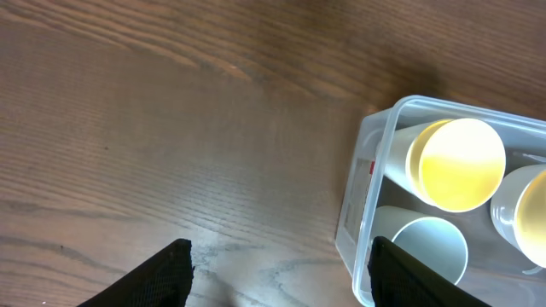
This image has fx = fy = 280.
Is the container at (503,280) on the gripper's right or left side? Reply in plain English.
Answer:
From what I can see, right.
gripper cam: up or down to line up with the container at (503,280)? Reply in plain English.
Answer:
Down in the wrist-cam view.
